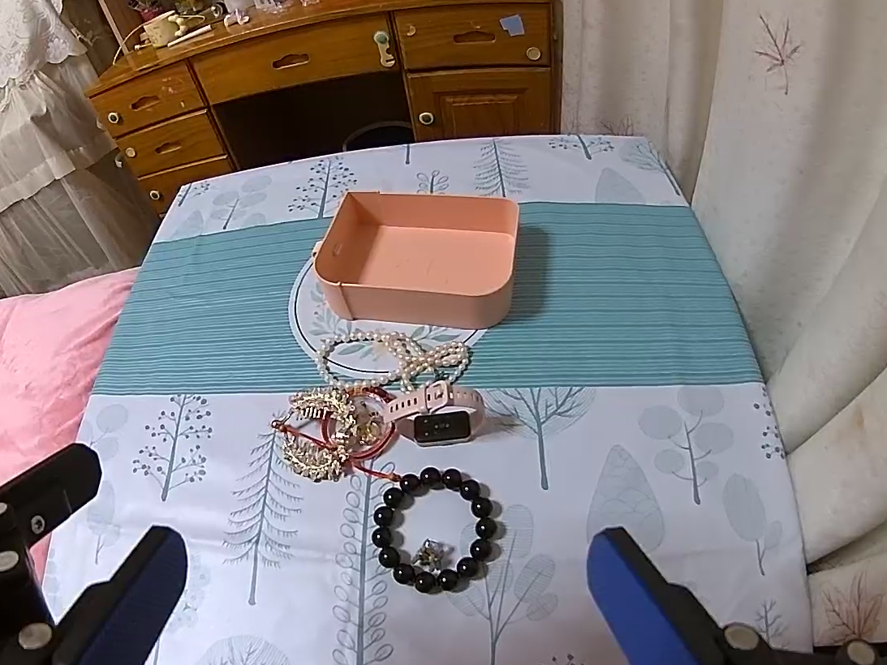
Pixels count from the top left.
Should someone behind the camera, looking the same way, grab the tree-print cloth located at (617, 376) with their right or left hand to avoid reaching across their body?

Right

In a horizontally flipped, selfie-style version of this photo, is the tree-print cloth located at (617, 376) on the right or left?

Left

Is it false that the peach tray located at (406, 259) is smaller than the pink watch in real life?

Yes

